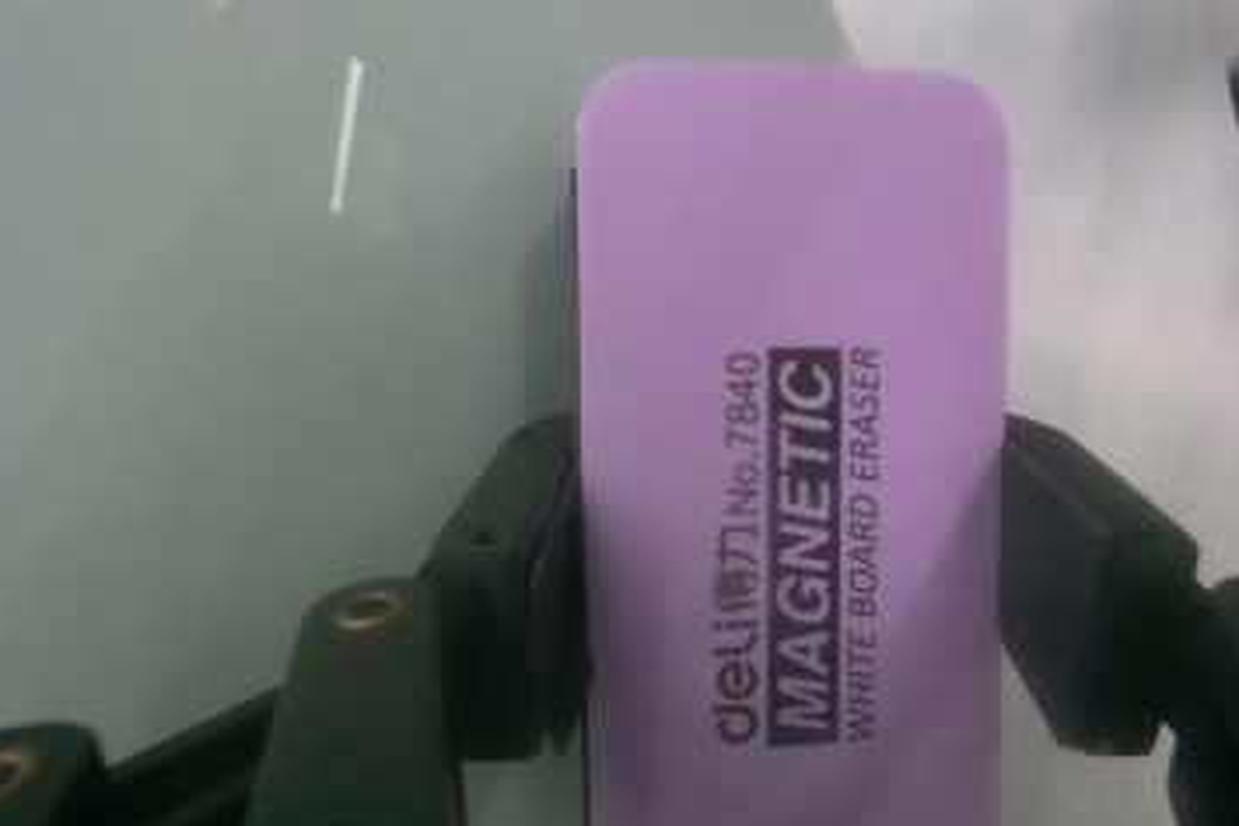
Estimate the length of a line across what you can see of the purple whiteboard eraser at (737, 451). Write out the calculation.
True size ≈ 4.4 cm
Opposite edges: (582, 451), (999, 451)
Apparent size = 999 - 582 = 417 px
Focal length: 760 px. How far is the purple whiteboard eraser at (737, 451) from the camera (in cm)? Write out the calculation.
Distance from the camera = focal length · true size / apparent size = 760 · 4.4 / 417 = 8.0 cm
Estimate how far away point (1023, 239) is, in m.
0.23
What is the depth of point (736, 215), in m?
0.08
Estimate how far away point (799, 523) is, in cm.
7.8
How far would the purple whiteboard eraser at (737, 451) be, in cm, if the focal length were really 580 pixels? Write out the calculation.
Distance from the camera = focal length · true size / apparent size = 580 · 4.4 / 417 = 6.1 cm
